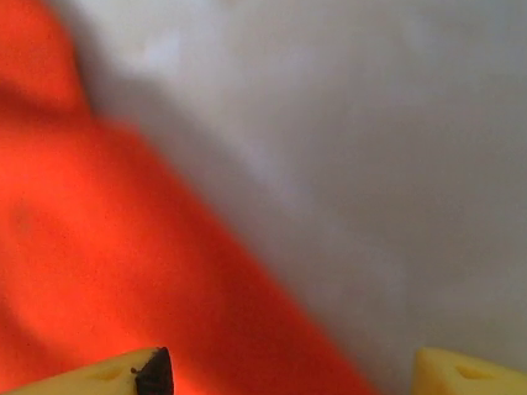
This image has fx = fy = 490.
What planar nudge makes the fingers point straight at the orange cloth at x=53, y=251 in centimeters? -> Left: 5.7 centimeters, up: 0.8 centimeters
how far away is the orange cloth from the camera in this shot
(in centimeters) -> 11.7 centimeters
